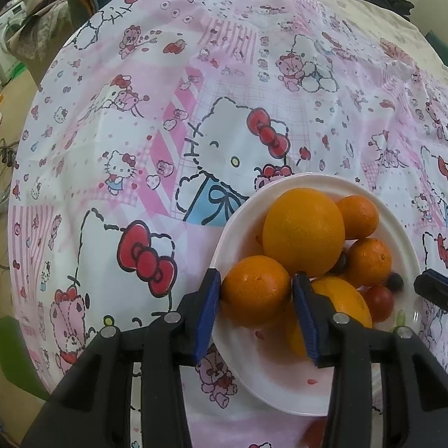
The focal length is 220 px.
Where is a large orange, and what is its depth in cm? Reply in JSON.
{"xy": [303, 230], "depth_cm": 12.5}
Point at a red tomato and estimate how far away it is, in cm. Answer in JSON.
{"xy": [378, 298], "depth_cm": 15.4}
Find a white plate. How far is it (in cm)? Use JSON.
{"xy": [289, 384], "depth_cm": 12.2}
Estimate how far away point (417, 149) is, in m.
0.262
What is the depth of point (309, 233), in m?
0.125
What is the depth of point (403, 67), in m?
0.305
